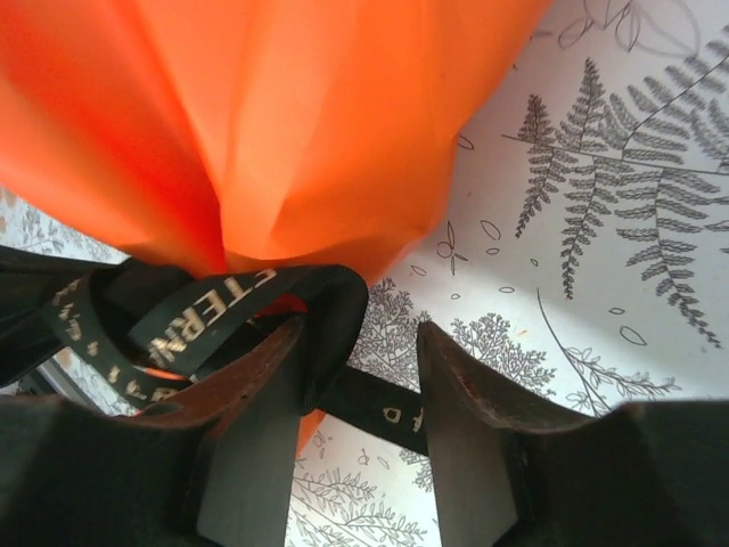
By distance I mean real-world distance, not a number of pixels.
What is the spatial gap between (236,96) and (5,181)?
3.48 inches

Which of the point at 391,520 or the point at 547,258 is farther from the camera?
the point at 391,520

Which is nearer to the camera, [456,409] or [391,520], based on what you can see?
[456,409]

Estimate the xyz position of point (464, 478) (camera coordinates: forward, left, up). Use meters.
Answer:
(0.090, -0.020, -0.041)

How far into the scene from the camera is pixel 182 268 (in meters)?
0.176

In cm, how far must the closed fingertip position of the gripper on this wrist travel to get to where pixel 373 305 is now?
5.9

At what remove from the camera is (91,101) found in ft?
0.510

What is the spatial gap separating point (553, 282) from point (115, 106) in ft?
0.554

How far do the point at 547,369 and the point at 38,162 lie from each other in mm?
164

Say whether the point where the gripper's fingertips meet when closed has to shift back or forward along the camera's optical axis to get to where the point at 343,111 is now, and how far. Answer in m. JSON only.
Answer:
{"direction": "back", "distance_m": 0.033}

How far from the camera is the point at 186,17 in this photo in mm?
143

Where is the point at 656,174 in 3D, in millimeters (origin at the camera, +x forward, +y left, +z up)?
(137, -89, 30)

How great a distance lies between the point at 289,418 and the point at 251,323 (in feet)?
0.121

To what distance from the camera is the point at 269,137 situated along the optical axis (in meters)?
0.125

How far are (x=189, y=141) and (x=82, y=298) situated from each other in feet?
0.225

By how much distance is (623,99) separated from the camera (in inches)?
5.48

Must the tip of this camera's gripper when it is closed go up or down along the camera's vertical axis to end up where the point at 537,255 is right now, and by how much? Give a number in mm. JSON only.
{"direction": "up", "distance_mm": 25}

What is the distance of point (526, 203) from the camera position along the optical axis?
16.1 centimetres

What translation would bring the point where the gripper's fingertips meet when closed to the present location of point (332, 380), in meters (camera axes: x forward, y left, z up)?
(0.011, 0.011, -0.020)

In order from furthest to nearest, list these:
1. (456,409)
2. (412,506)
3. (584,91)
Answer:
(412,506), (584,91), (456,409)

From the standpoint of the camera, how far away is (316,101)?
11.6 centimetres

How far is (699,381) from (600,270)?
0.044m

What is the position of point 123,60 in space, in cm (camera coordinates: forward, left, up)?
(15.6, 8.6, 7.4)

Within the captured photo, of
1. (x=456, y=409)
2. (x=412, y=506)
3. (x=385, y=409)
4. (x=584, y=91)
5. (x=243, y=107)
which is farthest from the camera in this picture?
(x=412, y=506)

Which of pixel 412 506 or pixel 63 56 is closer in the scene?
pixel 63 56

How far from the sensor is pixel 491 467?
0.230 feet

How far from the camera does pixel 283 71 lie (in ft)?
0.377
